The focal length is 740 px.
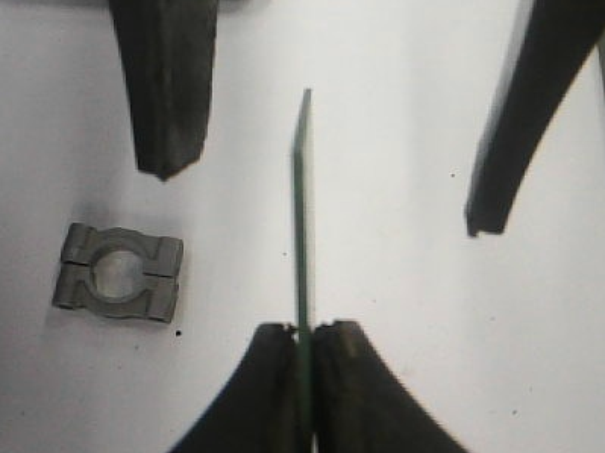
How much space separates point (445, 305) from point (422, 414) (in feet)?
0.851

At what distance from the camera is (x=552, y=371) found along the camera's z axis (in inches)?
13.16

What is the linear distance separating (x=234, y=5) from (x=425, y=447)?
0.351 m

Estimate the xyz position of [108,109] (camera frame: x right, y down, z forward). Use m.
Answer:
(-0.098, -0.059, 0.373)

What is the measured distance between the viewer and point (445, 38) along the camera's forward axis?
39.3 cm

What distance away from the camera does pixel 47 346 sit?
0.332 meters

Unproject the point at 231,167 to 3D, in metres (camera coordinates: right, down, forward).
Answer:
(-0.035, -0.029, 0.365)

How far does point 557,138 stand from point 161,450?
9.45 inches

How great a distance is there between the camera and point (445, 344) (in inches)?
13.29

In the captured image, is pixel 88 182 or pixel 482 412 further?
pixel 88 182

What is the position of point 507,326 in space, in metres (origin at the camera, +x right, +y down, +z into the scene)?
(0.093, 0.046, 0.341)

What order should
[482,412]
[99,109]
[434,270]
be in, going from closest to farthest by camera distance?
[482,412]
[434,270]
[99,109]

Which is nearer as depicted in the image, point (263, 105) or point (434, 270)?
point (434, 270)

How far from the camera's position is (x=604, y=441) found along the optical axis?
1.065 ft

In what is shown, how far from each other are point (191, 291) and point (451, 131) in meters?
0.152

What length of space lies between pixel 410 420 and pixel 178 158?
0.071 meters

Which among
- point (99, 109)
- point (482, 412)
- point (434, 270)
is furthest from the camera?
point (99, 109)

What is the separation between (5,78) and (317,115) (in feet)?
0.523

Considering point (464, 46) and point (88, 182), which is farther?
point (464, 46)

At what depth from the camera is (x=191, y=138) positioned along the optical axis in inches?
5.60

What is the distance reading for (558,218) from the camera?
1.178 feet

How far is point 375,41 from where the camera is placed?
0.391 metres

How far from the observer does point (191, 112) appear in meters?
0.140
